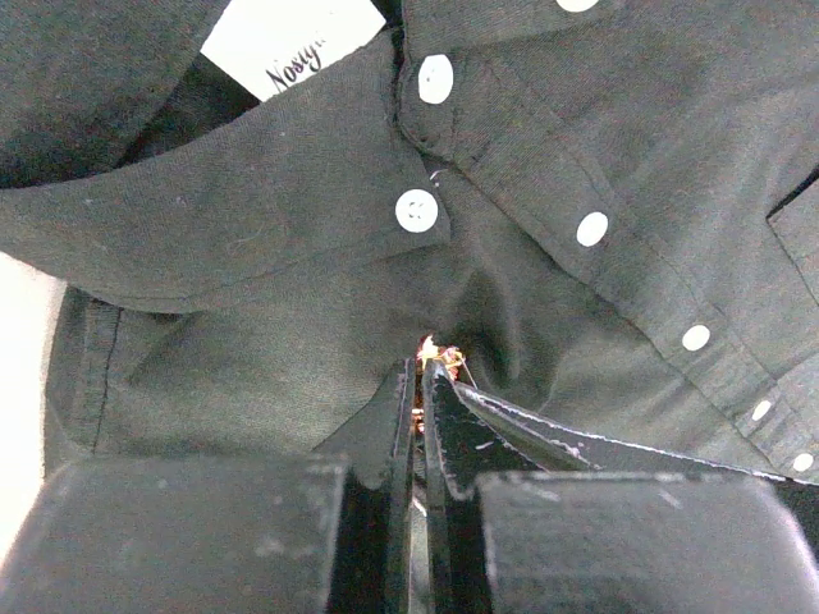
Figure out the distance from the fingertips to the cloth at (x=251, y=284). (in inches) Digits only. Answer: 2.1
